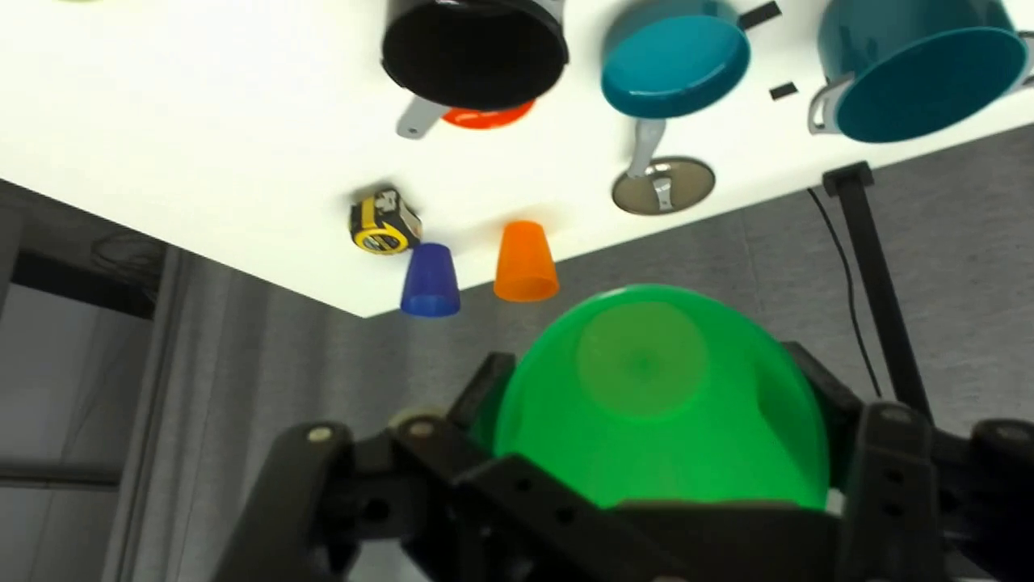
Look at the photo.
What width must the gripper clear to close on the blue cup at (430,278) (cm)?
Around 6.4 cm
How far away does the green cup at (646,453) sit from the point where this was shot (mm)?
Around 161 mm
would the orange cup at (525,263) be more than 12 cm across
No
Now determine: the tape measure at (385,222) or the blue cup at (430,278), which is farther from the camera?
The blue cup
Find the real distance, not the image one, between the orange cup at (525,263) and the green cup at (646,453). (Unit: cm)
Around 54.0 cm
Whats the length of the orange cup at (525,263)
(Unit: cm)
Around 9.8 cm
